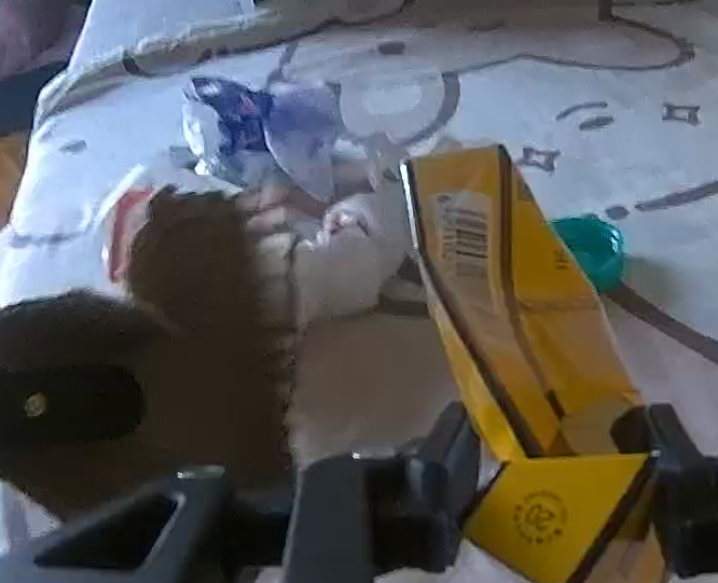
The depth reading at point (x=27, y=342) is 19 cm.
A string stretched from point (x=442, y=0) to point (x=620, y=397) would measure 69 cm.
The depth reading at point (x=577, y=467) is 10 cm.
